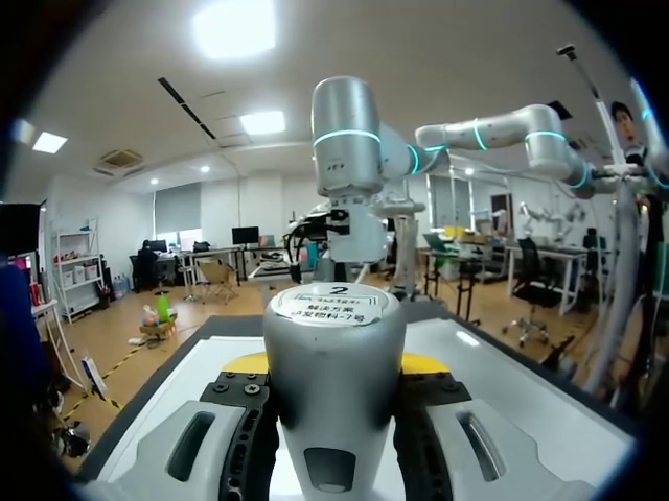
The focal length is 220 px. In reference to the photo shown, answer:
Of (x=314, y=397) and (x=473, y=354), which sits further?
(x=473, y=354)

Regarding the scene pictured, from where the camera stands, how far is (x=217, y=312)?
267.8 centimetres

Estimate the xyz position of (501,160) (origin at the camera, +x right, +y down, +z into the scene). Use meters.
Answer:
(3.273, -2.003, 3.286)

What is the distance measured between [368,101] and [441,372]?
33.6 cm

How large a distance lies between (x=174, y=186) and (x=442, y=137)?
5.874m

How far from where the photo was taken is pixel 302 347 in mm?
62

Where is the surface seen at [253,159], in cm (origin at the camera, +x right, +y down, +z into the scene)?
(-169.3, -194.5, 378.3)

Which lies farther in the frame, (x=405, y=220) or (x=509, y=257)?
(x=509, y=257)

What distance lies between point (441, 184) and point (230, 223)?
192.47 inches

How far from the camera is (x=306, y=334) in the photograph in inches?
2.45

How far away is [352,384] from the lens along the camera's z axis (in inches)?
2.44

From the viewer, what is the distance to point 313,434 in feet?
0.213

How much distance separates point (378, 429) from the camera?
70 millimetres

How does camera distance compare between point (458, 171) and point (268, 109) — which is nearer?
point (268, 109)

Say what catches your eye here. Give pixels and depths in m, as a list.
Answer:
- probe [332, 356]: 0.060 m

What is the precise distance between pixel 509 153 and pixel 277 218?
512.9cm

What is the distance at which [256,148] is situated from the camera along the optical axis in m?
3.304

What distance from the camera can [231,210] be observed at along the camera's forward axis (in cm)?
456.4
